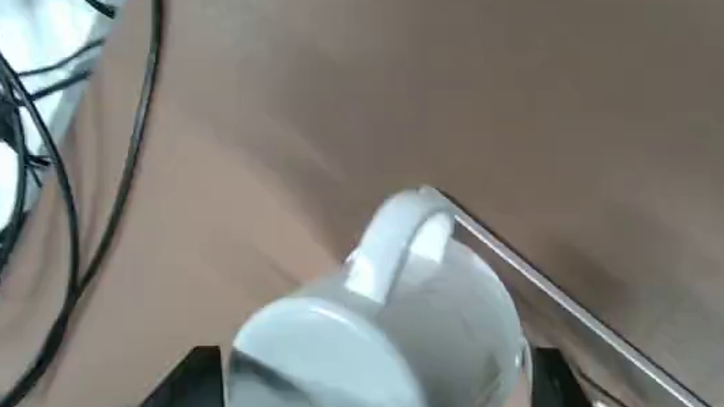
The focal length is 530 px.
Input: How distant is the white cup at (379, 362) from the gripper fingertips?
Output: 2 centimeters from the fingertips.
